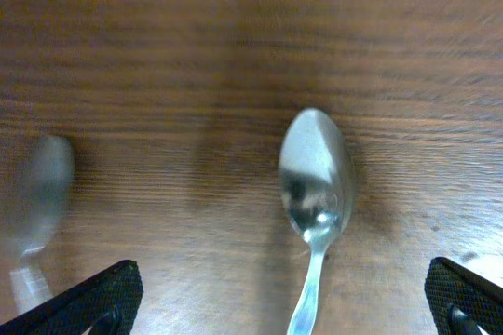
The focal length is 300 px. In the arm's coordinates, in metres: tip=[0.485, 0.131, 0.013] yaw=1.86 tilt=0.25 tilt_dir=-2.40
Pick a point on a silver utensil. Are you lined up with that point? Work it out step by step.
Silver utensil: pixel (35, 205)
Going straight down, the gripper lands at: (290, 241)
Error right in the image ≈ -0.105 m
Error up in the image ≈ 0.011 m
Image right, in the arm's axes = (cos(yaw), sin(yaw)) = (cos(1.86), sin(1.86)) = (-0.285, 0.958)
Image up, in the arm's axes = (-sin(yaw), cos(yaw)) = (-0.958, -0.285)
Move = error right · image right + error up · image up = -0.105 · (-0.285, 0.958) + 0.011 · (-0.958, -0.285) = (0.019, -0.104) m
Target = tip + move = (0.485, 0.131) + (0.019, -0.104) = (0.504, 0.027) m
Distance to move = √(0.019² + (-0.104)²) = 0.106 m
Lined up (within 0.02 m)? 0.106 ≥ 0.02, so no
